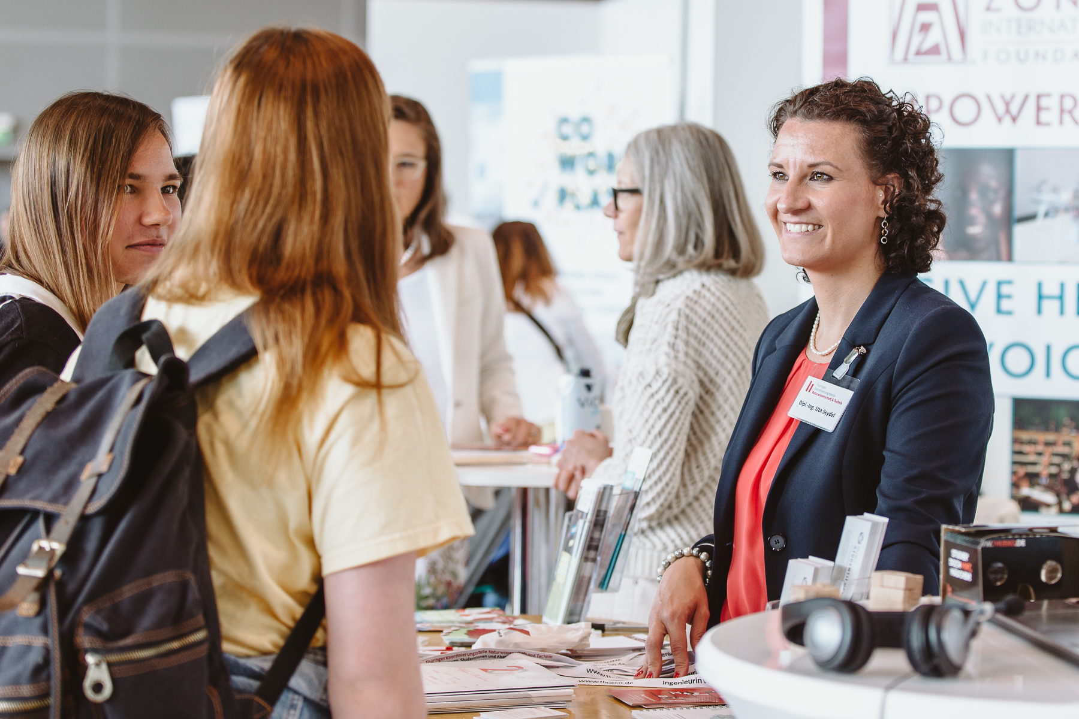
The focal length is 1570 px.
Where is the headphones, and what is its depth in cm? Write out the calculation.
Position in the image: (874, 630)
Edge pixels: (783, 630), (1010, 612)
Span in the image = √((1010 − 783)² + (630 − 612)²) = 228 px
True span ≈ 18.6 cm
Depth = focal length × true span ÷ span in the image = 1570 × 18.6 ÷ 228 = 128.1 cm
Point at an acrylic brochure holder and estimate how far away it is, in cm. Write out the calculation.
Position in the image: (594, 542)
Edge pixels: (558, 622), (640, 447)
Span in the image = √((640 − 558)² + (622 − 447)²) = 193 px
True span ≈ 24.7 cm
Depth = focal length × true span ÷ span in the image = 1570 × 24.7 ÷ 193 = 200.9 cm
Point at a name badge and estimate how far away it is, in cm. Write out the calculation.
Position in the image: (826, 396)
Edge pixels: (804, 420), (864, 349)
Span in the image = √((864 − 804)² + (420 − 349)²) = 93 px
True span ≈ 10.8 cm
Depth = focal length × true span ÷ span in the image = 1570 × 10.8 ÷ 93 = 182.3 cm
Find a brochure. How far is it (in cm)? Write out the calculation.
Position in the image: (621, 523)
Edge pixels: (602, 591), (642, 447)
Span in the image = √((642 − 602)² + (591 − 447)²) = 149 px
True span ≈ 19.2 cm
Depth = focal length × true span ÷ span in the image = 1570 × 19.2 ÷ 149 = 202.3 cm
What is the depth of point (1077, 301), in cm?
288.7
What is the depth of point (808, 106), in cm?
189.6
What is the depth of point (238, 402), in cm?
138.8
